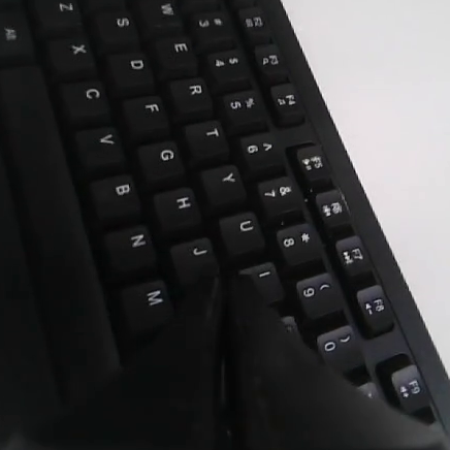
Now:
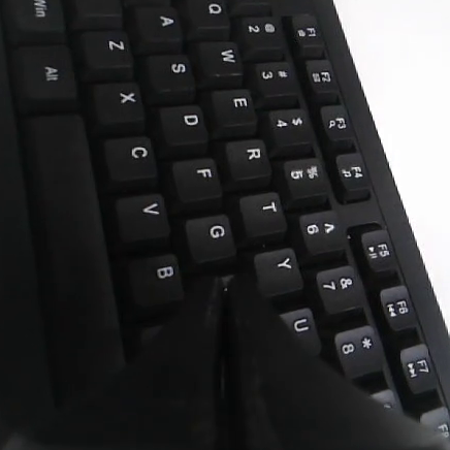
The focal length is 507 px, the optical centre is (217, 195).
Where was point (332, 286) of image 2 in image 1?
[272, 195]
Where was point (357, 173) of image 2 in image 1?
[291, 101]
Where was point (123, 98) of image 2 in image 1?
[75, 51]
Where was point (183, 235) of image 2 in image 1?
[137, 161]
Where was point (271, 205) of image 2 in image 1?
[214, 132]
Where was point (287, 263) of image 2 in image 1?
[231, 179]
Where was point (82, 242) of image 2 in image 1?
[49, 171]
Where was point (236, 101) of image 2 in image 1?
[177, 47]
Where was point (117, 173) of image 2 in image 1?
[75, 113]
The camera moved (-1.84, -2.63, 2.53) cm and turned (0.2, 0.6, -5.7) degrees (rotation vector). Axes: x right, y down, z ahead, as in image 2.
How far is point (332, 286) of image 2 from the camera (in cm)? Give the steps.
Same point in image 1: (272, 195)
Lens distortion: small
Without the rotation = (272, 195) rotated by (-0.2, -0.6, 5.7) degrees = (266, 202)
Shift in y = 202 - 286 = -84 px
Pixels from centre = 202 - 195 = 7 px
Depth = (focal length · move down - pixels from centre · move ahead) / shift = (507 · (-2.63) - 7 · 2.53) / (-84) = (-1333.41 - 17.71) / (-84) = -1351.12 / (-84) = 16.1 cm
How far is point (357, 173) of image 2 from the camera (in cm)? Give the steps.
Same point in image 1: (291, 101)
Lens distortion: small
Without the rotation = (291, 101) rotated by (-0.2, -0.6, 5.7) degrees = (294, 111)
Shift in x = 294 - 357 = -63 px
Pixels from centre = 294 - 217 = 77 px
Depth = (focal length · move right - pixels from centre · move ahead) / shift = (507 · (-1.84) - 77 · 2.53) / (-63) = (-932.88 - 194.81) / (-63) = -1127.69 / (-63) = 17.9 cm
